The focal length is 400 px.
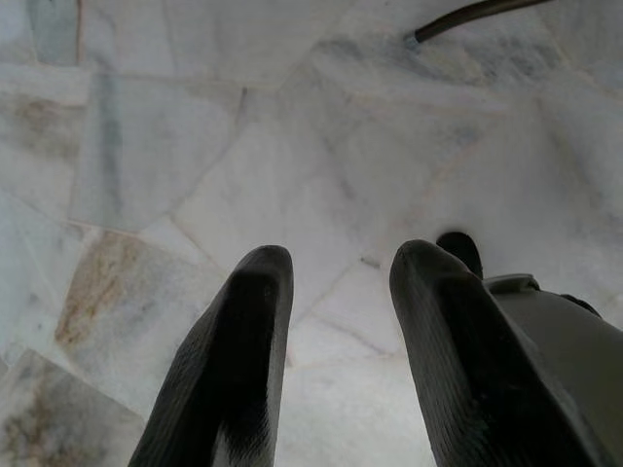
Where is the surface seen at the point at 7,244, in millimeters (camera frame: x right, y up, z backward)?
(-685, -31, -879)

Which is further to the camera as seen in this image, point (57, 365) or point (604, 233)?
point (57, 365)

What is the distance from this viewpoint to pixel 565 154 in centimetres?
60.4

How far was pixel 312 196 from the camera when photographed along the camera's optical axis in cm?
69.3

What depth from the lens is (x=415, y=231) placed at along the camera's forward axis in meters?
0.650

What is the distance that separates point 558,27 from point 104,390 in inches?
41.19

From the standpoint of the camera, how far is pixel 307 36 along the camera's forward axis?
703 mm

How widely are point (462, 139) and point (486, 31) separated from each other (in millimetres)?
177

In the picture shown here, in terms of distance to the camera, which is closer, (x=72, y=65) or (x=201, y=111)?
(x=201, y=111)

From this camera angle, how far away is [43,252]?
2.794 feet

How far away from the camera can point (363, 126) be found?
67.4cm

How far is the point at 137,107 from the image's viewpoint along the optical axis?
2.652 feet

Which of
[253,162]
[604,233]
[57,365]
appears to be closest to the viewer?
[604,233]

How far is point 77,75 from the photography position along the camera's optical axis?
855 millimetres

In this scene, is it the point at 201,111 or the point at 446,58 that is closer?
the point at 446,58

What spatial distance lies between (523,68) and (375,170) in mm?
278

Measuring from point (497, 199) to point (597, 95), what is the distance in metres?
0.210

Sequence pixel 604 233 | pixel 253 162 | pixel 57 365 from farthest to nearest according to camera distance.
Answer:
pixel 57 365 > pixel 253 162 > pixel 604 233

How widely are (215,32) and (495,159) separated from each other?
563 mm

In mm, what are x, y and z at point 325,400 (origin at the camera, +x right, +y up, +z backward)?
(20, -294, -684)

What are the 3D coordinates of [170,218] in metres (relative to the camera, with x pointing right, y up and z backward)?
(-0.278, 0.024, -0.766)

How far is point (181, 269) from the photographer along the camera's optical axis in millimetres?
756

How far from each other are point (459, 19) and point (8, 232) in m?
0.995
